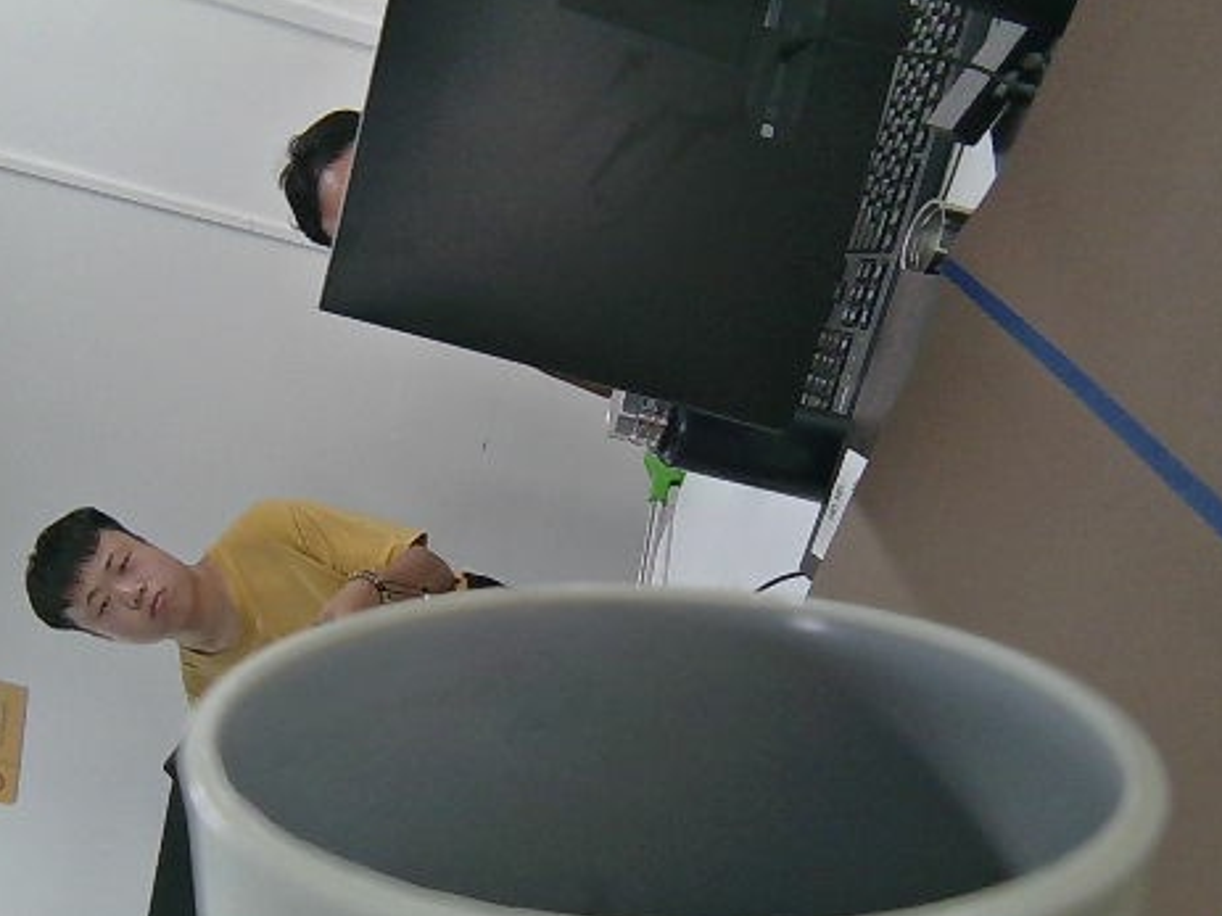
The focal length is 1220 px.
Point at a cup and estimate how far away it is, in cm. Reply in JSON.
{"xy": [608, 893], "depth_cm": 14.6}
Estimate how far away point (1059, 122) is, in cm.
61.6
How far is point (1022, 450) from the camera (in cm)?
58.4
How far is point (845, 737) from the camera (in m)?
0.14
